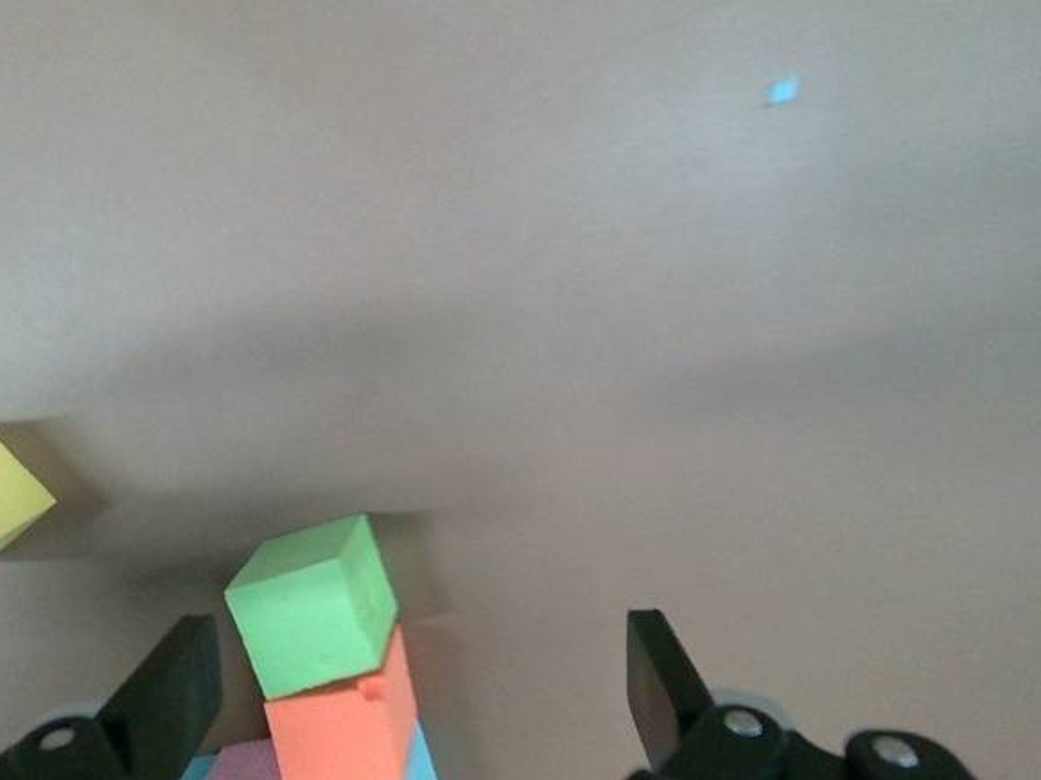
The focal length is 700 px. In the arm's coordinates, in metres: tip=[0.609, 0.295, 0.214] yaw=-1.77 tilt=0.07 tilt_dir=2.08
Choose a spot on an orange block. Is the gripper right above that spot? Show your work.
Orange block: at (341, 734)
Going straight down, the gripper lands at: (466, 417)
Error right in the image ≈ -0.059 m
Error up in the image ≈ -0.143 m
Image right, in the arm's axes = (cos(yaw), sin(yaw)) = (cos(-1.77), sin(-1.77)) = (-0.198, -0.980)
Image up, in the arm's axes = (-sin(yaw), cos(yaw)) = (0.980, -0.198)
Move = error right × image right + error up × image up = -0.059 × (-0.198, -0.980) + (-0.143) × (0.980, -0.198) = (-0.128, 0.086) m
Goal = tip + move = (0.609, 0.295) + (-0.128, 0.086) = (0.481, 0.381) m
Distance to move = √((-0.128)² + 0.086²) = 0.154 m
Lined up (within 0.02 m)? 0.154 ≥ 0.02, so no
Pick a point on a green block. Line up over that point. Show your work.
Green block: at (313, 606)
Going straight down, the gripper lands at: (466, 417)
Error right in the image ≈ -0.070 m
Error up in the image ≈ -0.077 m
Image right, in the arm's axes = (cos(yaw), sin(yaw)) = (cos(-1.77), sin(-1.77)) = (-0.198, -0.980)
Image up, in the arm's axes = (-sin(yaw), cos(yaw)) = (0.980, -0.198)
Move = error right × image right + error up × image up = -0.070 × (-0.198, -0.980) + (-0.077) × (0.980, -0.198) = (-0.062, 0.084) m
Goal = tip + move = (0.609, 0.295) + (-0.062, 0.084) = (0.547, 0.379) m
Distance to move = √((-0.062)² + 0.084²) = 0.104 m
Lined up before moving (within 0.02 m)? 0.104 ≥ 0.02, so no
